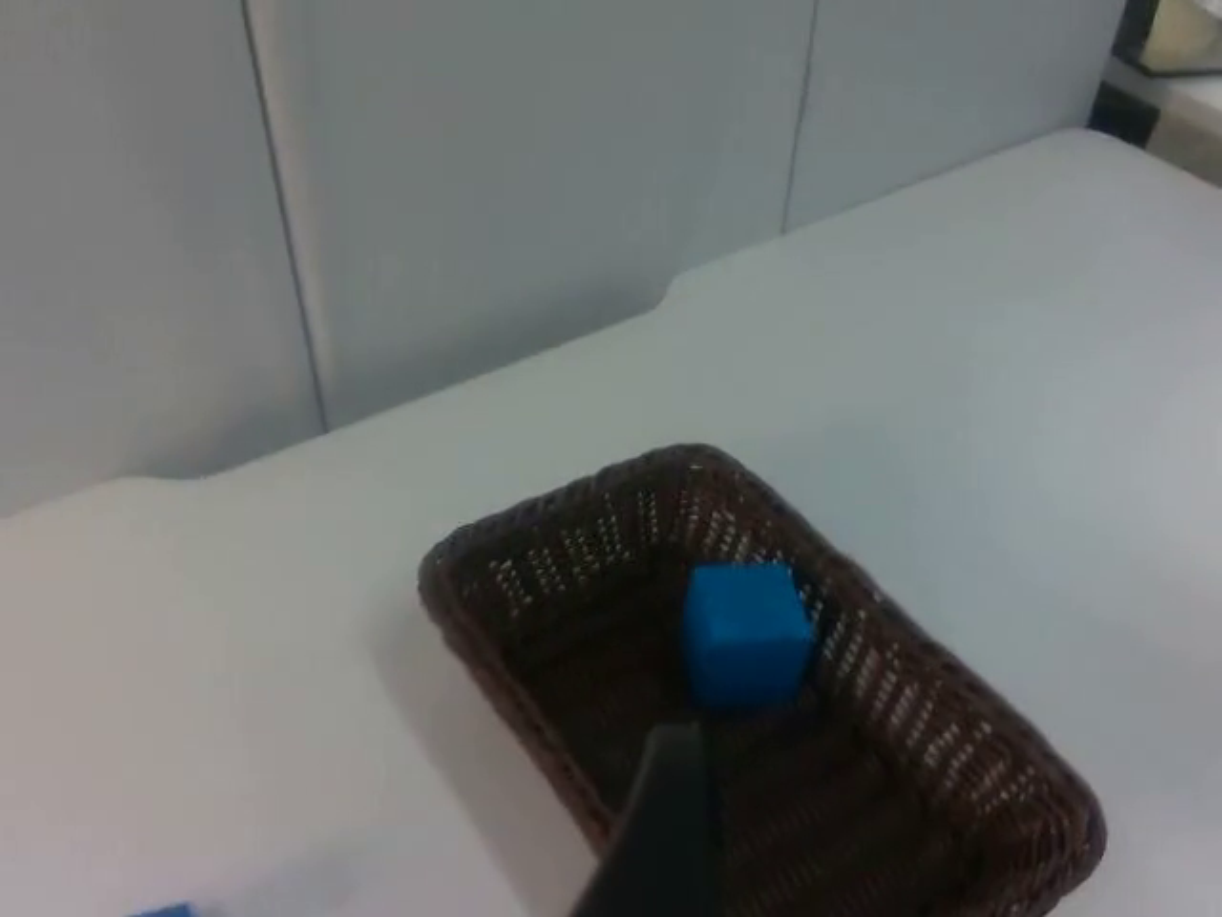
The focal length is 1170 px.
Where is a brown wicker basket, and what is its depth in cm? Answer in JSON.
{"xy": [898, 791], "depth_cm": 55.4}
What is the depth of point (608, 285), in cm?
86.5
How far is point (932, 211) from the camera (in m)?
0.999
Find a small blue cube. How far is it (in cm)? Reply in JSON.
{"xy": [749, 639], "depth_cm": 55.0}
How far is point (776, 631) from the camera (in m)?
0.552
